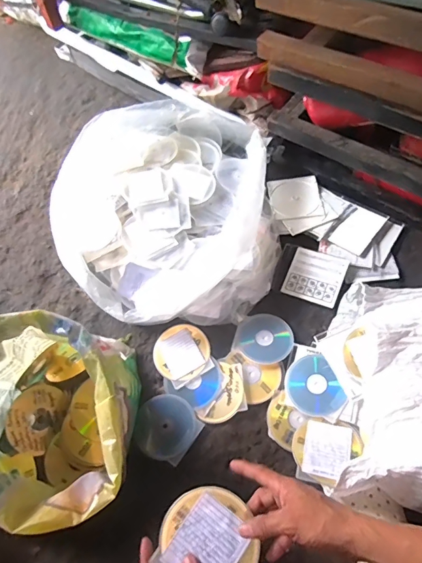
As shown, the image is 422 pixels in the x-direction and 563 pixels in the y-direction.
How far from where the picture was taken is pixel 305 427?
0.751 metres

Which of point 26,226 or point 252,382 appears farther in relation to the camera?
point 26,226

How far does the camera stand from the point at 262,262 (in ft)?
3.011

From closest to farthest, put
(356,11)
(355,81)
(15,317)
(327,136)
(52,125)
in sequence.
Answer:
(15,317) → (356,11) → (355,81) → (327,136) → (52,125)

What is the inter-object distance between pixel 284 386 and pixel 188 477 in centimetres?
25.0

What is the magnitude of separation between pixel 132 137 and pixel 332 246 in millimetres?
564

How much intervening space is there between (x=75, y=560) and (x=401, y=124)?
0.943 metres

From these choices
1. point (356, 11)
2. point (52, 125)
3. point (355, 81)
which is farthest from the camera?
point (52, 125)

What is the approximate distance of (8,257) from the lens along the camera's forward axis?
98.9 centimetres

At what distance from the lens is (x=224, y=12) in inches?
33.92

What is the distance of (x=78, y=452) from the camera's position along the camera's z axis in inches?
27.16

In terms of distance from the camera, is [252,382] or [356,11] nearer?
[356,11]

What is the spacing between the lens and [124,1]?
103.5cm

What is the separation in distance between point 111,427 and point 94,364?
92mm

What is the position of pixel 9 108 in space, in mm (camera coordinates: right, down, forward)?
(-625, -536, 1254)

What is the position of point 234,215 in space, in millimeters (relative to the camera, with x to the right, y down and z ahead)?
(54, -153, 928)

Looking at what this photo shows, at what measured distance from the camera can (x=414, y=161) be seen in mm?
848

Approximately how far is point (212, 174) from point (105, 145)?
266 mm

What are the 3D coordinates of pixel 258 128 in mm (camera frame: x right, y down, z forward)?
(121, -387, 1021)

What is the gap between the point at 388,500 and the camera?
2.229 ft

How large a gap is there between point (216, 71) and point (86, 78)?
0.510 metres

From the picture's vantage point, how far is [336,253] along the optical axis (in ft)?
3.063

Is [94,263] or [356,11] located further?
[94,263]
